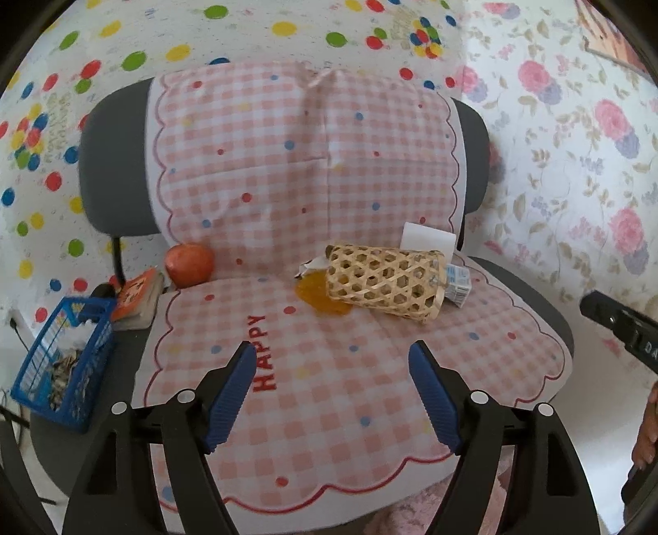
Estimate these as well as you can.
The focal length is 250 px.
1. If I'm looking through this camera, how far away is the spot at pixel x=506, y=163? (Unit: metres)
0.550
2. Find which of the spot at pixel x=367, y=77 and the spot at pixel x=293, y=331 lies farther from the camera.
spot at pixel x=367, y=77
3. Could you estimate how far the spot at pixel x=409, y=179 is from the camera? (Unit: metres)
0.424
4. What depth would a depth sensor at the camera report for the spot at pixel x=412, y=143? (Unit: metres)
0.397
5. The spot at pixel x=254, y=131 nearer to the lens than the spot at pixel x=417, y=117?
yes
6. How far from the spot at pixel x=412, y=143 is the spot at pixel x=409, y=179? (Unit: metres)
0.071
